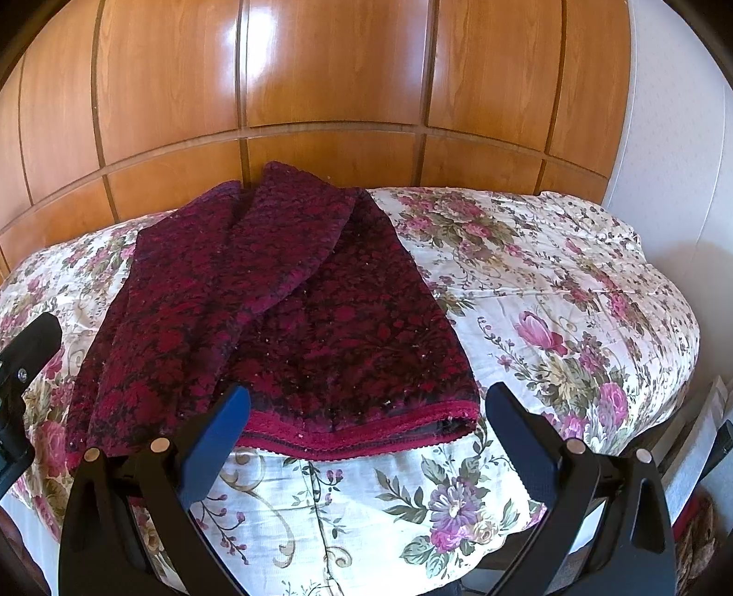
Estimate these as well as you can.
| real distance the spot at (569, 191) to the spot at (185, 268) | 99.4 centimeters |
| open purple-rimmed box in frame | nope |
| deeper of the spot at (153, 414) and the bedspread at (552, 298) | the bedspread at (552, 298) |
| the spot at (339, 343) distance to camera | 22.9 centimeters |
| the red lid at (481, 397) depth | no red lid in view |
